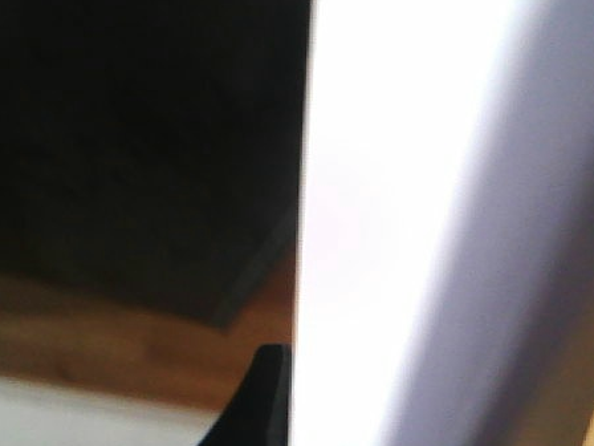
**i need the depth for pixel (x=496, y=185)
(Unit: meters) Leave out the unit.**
0.044

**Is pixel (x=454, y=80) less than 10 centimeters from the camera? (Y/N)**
Y

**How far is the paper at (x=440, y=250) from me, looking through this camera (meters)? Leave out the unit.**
0.047

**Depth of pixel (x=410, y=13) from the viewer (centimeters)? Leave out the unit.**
4.5

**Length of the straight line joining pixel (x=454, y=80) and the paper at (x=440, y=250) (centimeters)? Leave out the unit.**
1.2

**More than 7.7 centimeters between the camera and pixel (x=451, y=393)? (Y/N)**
N

